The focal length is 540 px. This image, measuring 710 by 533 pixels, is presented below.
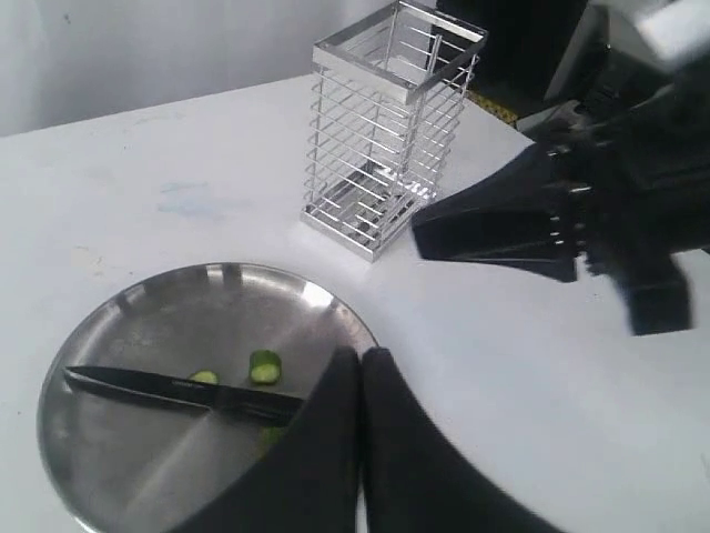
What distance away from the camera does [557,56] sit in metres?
2.42

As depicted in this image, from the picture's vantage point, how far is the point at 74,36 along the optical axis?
69.0 centimetres

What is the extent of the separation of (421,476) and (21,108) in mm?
794

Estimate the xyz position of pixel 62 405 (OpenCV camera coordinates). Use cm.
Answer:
(-21.2, 11.9, 40.2)

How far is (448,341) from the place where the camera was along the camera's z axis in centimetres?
51.5

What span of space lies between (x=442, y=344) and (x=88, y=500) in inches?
12.02

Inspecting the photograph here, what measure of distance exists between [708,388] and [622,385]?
0.288ft

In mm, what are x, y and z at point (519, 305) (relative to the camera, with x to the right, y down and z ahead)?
(172, 66, 568)

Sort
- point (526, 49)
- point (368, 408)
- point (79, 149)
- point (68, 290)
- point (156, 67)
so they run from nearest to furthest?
point (368, 408) < point (68, 290) < point (79, 149) < point (156, 67) < point (526, 49)

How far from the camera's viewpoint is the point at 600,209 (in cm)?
21.6

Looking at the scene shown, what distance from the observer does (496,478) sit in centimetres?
41.7

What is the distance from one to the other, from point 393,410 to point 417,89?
1.266ft

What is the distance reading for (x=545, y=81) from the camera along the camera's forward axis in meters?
2.50

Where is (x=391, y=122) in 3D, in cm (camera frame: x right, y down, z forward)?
(5.7, -18.3, 83.5)

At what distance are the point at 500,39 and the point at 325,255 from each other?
2.35 metres

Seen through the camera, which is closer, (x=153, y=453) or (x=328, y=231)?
(x=153, y=453)

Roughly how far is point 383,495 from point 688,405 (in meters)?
0.54

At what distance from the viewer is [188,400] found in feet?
1.39

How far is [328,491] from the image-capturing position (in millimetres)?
67

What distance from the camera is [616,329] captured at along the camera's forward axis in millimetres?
564

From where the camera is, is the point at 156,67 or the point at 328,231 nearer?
the point at 328,231

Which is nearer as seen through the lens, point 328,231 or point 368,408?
point 368,408

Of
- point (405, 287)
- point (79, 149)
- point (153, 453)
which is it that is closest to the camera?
point (153, 453)
